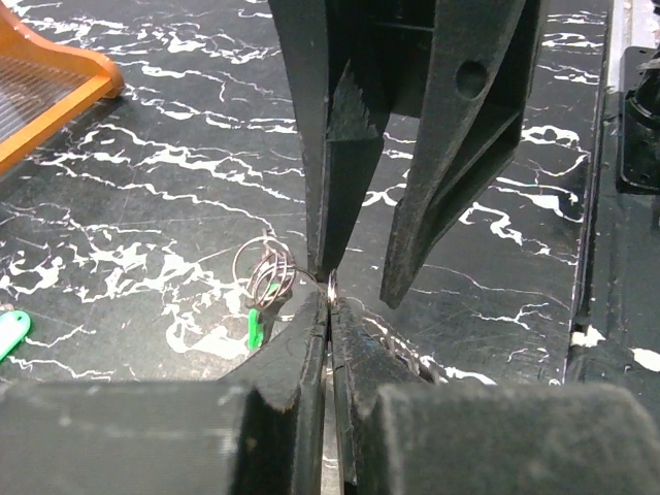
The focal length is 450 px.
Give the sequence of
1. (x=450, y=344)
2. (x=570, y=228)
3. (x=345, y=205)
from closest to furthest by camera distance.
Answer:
(x=345, y=205) < (x=450, y=344) < (x=570, y=228)

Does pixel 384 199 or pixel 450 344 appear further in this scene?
pixel 384 199

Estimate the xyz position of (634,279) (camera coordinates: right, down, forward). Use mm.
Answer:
(187, 20, 268)

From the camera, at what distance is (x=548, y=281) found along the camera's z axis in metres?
0.267

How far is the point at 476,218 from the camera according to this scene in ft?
0.990

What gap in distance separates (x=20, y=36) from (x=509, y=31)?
18.88 inches

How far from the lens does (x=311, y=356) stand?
0.092 m

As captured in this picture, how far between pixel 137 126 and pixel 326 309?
33.3 centimetres

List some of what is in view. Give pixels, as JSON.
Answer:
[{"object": "keyring", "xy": [330, 290]}]

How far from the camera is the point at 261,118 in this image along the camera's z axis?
391mm

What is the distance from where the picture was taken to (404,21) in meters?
0.140

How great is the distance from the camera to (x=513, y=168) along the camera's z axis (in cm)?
33.0

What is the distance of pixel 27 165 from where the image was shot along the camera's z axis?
0.370 metres

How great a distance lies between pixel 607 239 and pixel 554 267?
4.9 centimetres

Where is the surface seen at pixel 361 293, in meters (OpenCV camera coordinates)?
(0.019, 0.028, 0.271)

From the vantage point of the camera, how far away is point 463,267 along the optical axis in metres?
0.278

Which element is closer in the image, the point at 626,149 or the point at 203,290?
the point at 203,290

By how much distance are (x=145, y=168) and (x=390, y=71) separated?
0.257 m
